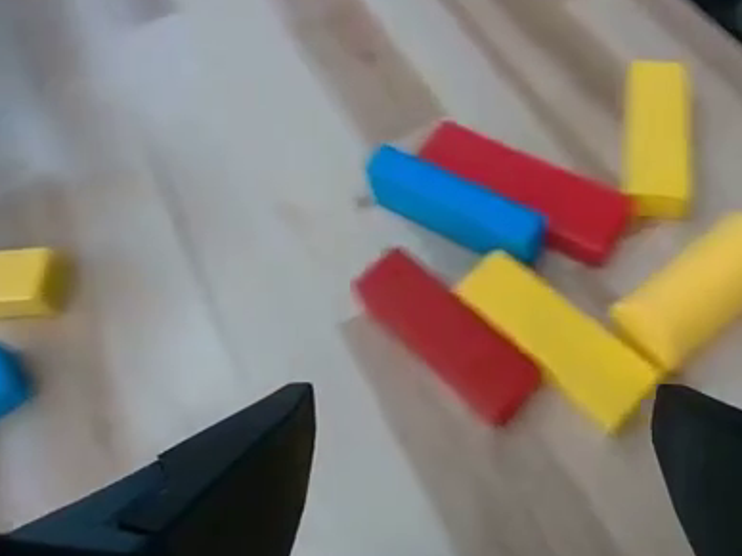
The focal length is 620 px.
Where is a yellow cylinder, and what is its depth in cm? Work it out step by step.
Pixel: (698, 291)
Endpoints: (676, 254), (732, 321)
Size in pixels = sqrt((732 - 676)**2 + (321 - 254)**2) = 87 px
Physical size ~ 3.0 cm
Distance from the camera = focal length * physical size / size in pixels = 620 * 3.0 / 87 = 21.4 cm
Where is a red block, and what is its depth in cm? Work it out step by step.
Pixel: (446, 331)
Endpoints: (371, 266), (522, 404)
Size in pixels = sqrt((522 - 371)**2 + (404 - 266)**2) = 205 px
Physical size ~ 7.7 cm
Distance from the camera = focal length * physical size / size in pixels = 620 * 7.7 / 205 = 23.3 cm
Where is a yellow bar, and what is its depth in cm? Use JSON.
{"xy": [557, 339], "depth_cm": 21.7}
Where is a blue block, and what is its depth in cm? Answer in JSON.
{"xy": [456, 199], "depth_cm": 24.0}
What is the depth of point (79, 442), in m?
0.23
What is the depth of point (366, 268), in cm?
25.5
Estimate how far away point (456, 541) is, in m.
0.20
